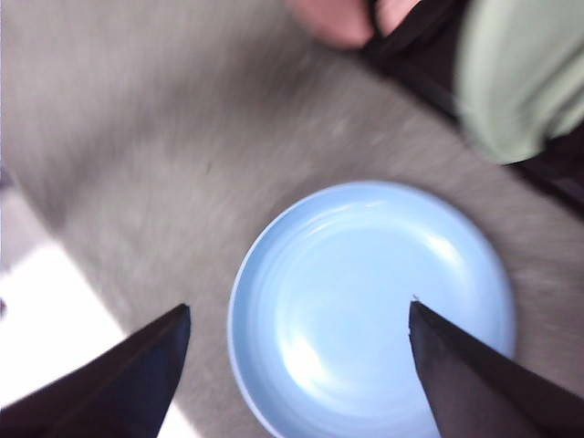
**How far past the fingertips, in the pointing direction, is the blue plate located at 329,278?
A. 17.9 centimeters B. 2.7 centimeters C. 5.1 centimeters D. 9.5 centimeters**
A

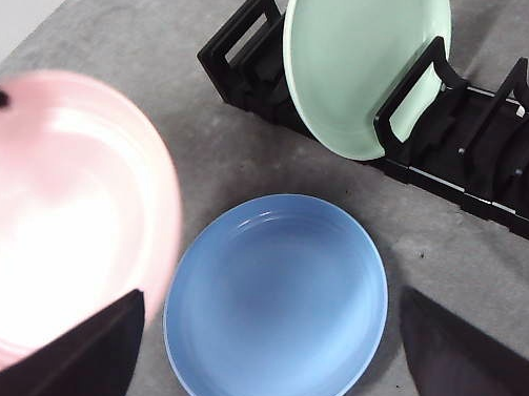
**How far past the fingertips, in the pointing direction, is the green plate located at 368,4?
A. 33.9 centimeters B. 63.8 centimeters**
A

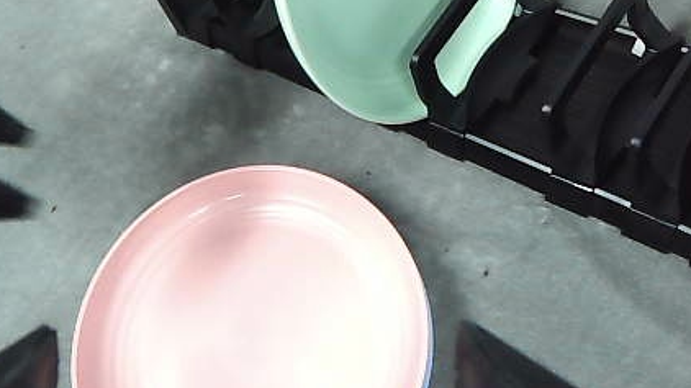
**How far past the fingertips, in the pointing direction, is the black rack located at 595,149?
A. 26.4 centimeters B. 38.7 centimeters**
A

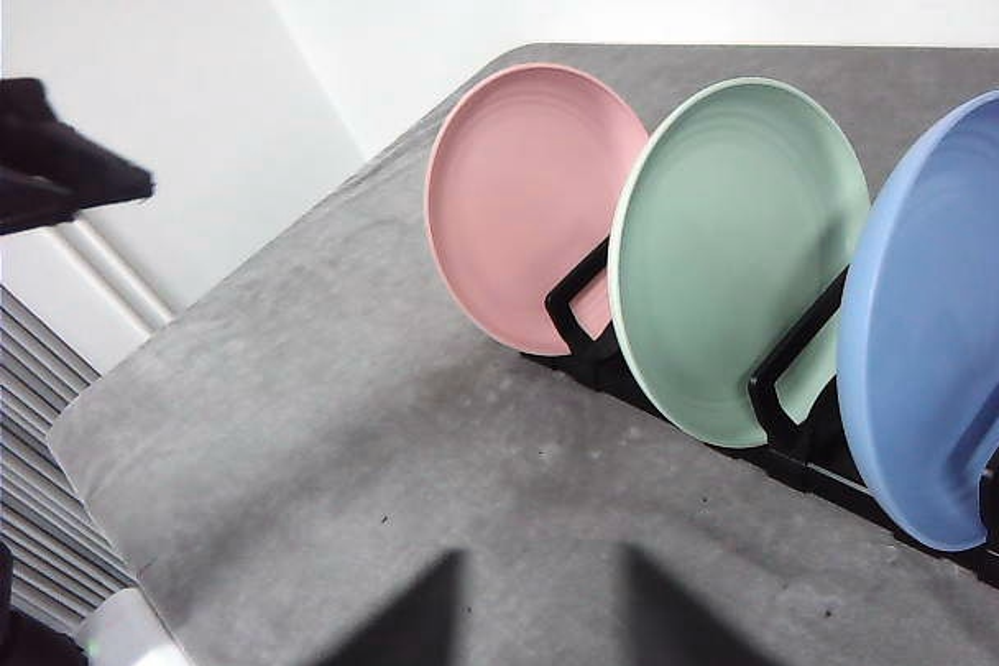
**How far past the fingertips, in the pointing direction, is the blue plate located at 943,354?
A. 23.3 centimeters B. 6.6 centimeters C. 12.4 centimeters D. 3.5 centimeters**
A

